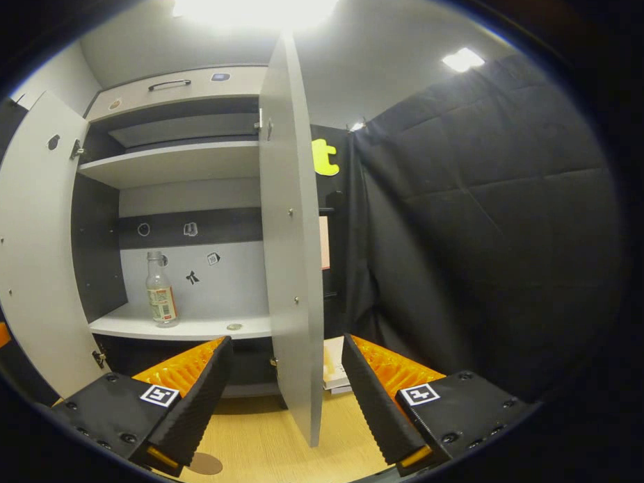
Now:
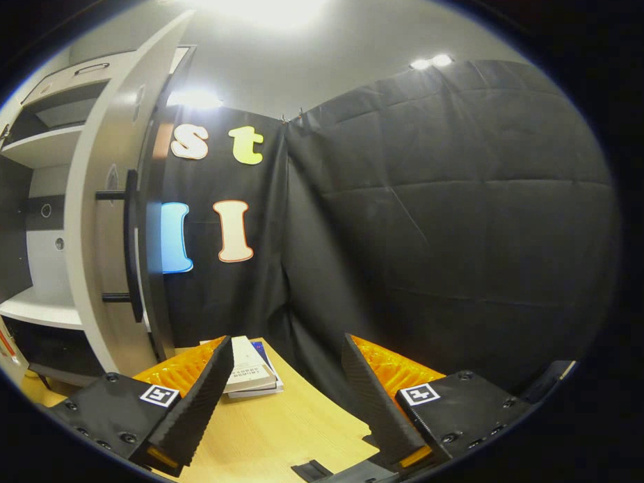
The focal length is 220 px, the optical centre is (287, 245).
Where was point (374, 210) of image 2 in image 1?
[453, 211]
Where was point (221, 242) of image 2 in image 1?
hidden
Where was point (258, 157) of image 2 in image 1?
[335, 168]
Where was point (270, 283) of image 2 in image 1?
[358, 286]
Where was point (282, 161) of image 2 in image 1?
[356, 170]
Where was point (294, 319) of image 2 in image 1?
[381, 318]
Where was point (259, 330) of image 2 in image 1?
[347, 330]
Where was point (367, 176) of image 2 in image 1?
[443, 180]
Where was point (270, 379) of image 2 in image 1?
hidden
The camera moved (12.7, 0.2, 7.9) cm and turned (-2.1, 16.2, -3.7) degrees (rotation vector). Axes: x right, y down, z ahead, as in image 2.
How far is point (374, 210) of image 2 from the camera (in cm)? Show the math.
Same point in image 1: (453, 211)
Lens distortion: too large to triangulate
Depth by eye ≈ 71.7 cm
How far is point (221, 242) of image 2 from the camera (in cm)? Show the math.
Same point in image 1: hidden, so can't triangulate
Depth by eye ≈ 95.4 cm
